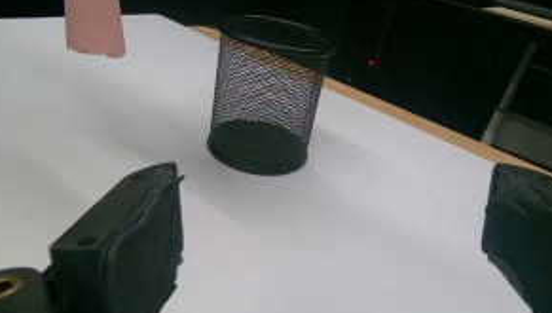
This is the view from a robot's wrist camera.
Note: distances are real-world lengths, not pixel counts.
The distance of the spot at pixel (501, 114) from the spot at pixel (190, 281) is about 1641 millimeters.
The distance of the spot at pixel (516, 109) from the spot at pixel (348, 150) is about 1510 millimeters.
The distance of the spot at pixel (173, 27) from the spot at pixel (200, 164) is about 391 millimeters.
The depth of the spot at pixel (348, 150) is 376 millimeters.
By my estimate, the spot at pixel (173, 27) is 633 millimeters from the camera.
